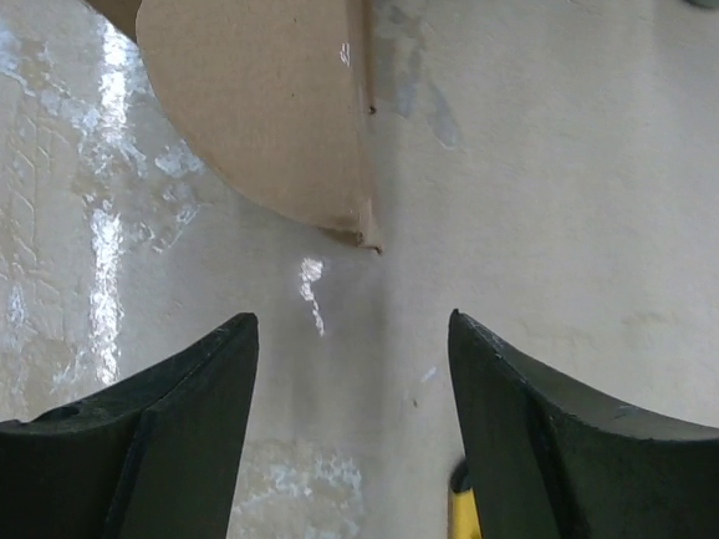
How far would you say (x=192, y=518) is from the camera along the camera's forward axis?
93mm

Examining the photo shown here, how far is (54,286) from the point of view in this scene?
0.197 m

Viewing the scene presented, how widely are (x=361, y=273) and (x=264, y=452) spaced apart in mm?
89

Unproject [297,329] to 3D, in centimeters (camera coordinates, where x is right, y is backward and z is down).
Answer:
(-2.7, -21.6, 2.6)

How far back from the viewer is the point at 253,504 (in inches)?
8.34

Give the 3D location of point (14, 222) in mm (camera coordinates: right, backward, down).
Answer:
(-139, -194, -19)

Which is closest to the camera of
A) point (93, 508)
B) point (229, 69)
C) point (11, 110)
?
point (93, 508)

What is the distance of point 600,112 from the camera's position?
0.802ft

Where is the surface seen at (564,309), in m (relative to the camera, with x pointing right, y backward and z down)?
(0.100, -0.240, 0.020)

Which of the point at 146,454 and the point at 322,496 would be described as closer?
the point at 146,454

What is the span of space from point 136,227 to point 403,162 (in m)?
0.120

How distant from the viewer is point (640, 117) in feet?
0.816

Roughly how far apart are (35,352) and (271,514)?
4.72 inches

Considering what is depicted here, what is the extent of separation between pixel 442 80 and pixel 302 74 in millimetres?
149

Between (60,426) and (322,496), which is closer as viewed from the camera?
(60,426)

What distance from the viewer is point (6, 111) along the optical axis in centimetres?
19.4

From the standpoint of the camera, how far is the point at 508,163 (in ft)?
0.770

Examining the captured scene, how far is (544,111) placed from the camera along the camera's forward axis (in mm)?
238

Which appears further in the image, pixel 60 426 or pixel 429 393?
pixel 429 393

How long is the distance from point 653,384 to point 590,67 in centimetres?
16.4

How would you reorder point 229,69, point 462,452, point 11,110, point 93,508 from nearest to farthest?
point 93,508 < point 229,69 < point 11,110 < point 462,452

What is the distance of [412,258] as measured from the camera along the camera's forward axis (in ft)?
0.740

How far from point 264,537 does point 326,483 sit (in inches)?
1.37
